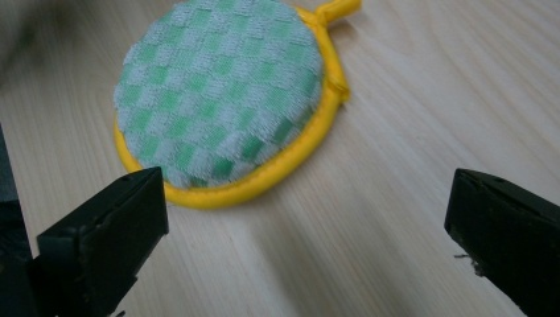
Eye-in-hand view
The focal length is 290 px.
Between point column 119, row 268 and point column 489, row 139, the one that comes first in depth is point column 119, row 268.
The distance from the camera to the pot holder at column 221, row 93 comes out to 5.6 inches.
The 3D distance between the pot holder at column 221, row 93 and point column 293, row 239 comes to 3.2 inches.
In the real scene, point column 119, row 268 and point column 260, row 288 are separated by 3.4 inches, point to point.
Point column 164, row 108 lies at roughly 5.7 inches from the camera.
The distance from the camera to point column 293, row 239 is 5.5 inches.
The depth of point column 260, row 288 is 5.4 inches.
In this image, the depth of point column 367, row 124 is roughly 5.9 inches.
